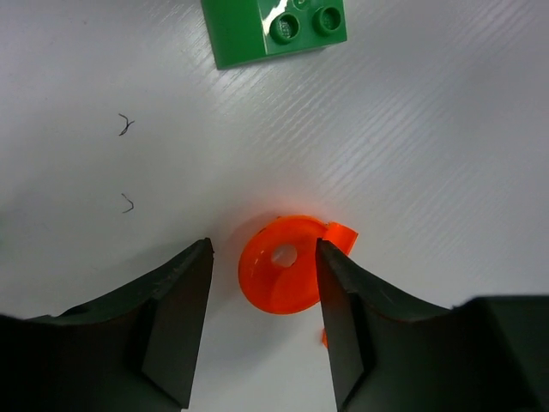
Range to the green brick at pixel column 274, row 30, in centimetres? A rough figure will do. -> 12 cm
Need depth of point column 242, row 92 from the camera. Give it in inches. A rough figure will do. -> 5 in
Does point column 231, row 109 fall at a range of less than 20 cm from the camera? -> yep
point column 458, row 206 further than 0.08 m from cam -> yep
